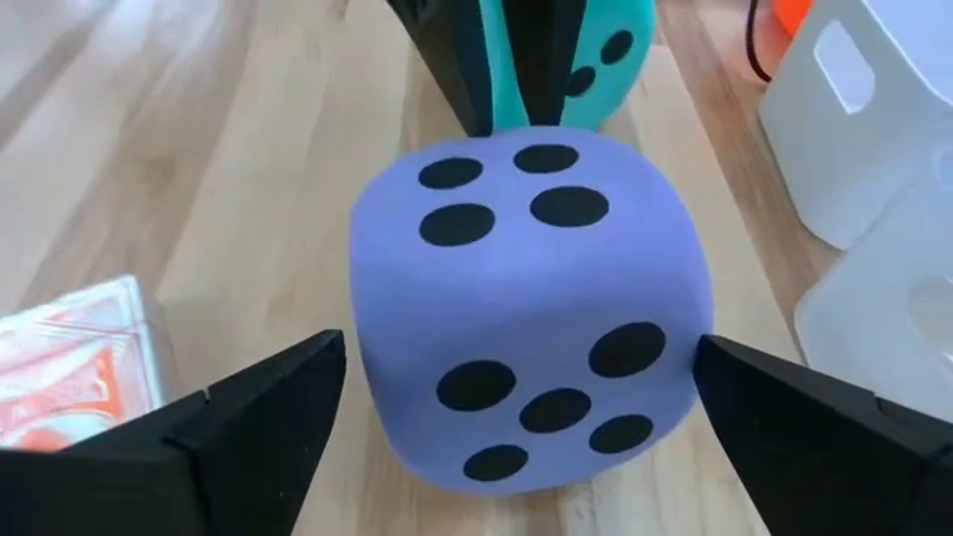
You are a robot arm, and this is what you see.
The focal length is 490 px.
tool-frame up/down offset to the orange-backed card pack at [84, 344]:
down: 2.1 centimeters
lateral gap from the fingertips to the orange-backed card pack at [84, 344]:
left: 13.8 centimeters
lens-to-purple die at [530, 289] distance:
9.2 centimeters
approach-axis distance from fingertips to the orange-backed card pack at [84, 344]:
4.1 centimeters
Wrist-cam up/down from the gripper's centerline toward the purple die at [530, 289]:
up
